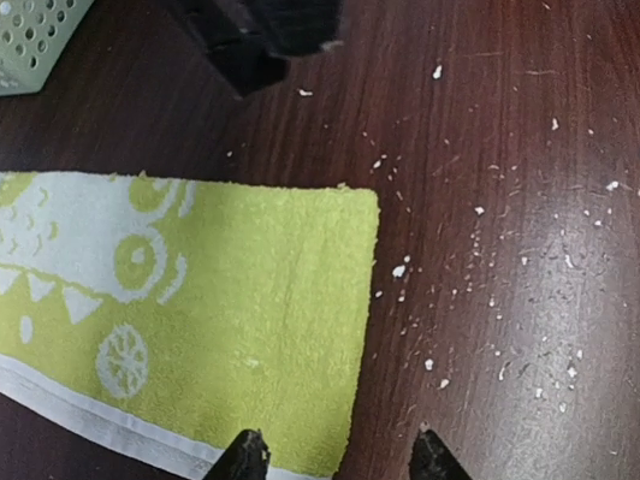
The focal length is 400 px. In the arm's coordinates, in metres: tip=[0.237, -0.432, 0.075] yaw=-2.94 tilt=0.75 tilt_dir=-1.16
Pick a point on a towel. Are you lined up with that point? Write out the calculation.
Towel: pixel (165, 315)
Spot straight below the gripper: (364, 419)
Offset right in the picture ≈ -0.084 m
Offset up in the picture ≈ 0.041 m
Picture right, in the arm's axes = (cos(yaw), sin(yaw)) = (cos(-2.94), sin(-2.94)) = (-0.980, -0.200)
Picture up, in the arm's axes = (-sin(yaw), cos(yaw)) = (0.200, -0.980)
Move = offset right * picture right + offset up * picture up = -0.084 * (-0.980, -0.200) + 0.041 * (0.200, -0.980) = (0.091, -0.023) m
New position = tip + move = (0.237, -0.432) + (0.091, -0.023) = (0.328, -0.455) m
Length of the move = sqrt(0.091^2 + (-0.023)^2) = 0.094 m
Lined up (within 0.02 m)? 0.094 >= 0.02, so no
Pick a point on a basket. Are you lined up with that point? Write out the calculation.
Basket: pixel (6, 59)
Spot straight below the gripper: (364, 419)
Offset right in the picture ≈ -0.231 m
Offset up in the picture ≈ 0.198 m
Picture right, in the arm's axes = (cos(yaw), sin(yaw)) = (cos(-2.94), sin(-2.94)) = (-0.980, -0.200)
Picture up, in the arm's axes = (-sin(yaw), cos(yaw)) = (0.200, -0.980)
Move = offset right * picture right + offset up * picture up = -0.231 * (-0.980, -0.200) + 0.198 * (0.200, -0.980) = (0.266, -0.148) m
New position = tip + move = (0.237, -0.432) + (0.266, -0.148) = (0.503, -0.580) m
Length of the move = sqrt(0.266^2 + (-0.148)^2) = 0.304 m
Lined up (within 0.02 m)? 0.304 >= 0.02, so no
